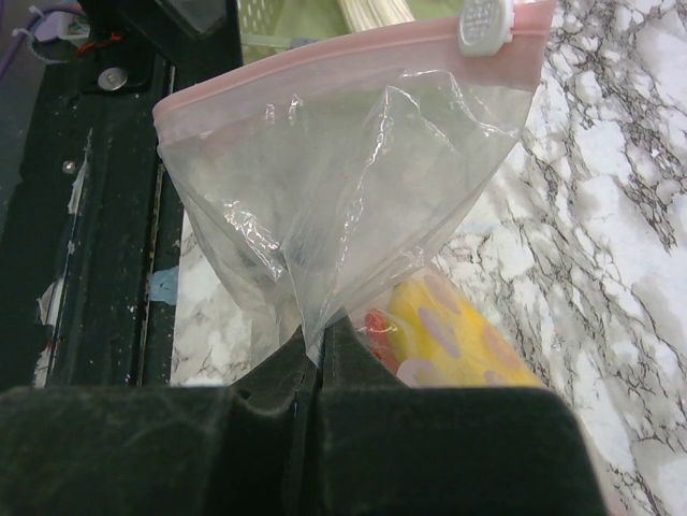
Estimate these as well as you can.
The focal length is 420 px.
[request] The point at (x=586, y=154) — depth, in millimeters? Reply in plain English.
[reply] From the lens, the point at (x=586, y=154) is about 353 millimeters away.
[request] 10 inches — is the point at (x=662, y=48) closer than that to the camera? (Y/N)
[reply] N
